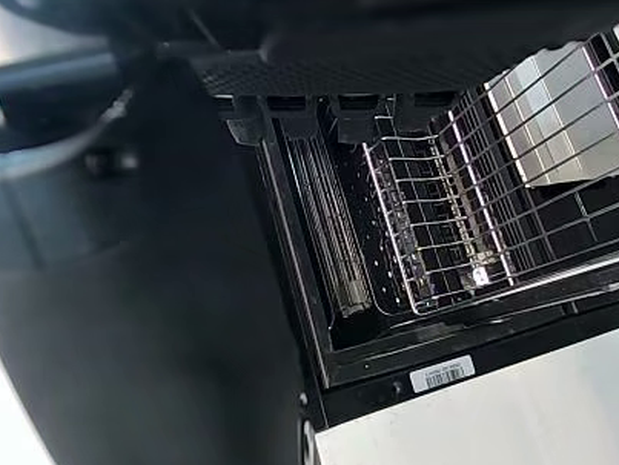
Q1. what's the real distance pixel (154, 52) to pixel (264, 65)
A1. Just about 2 cm.

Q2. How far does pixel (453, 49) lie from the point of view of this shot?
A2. Its depth is about 6 cm.

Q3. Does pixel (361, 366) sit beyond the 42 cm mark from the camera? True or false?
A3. False

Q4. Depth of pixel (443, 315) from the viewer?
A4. About 36 cm.

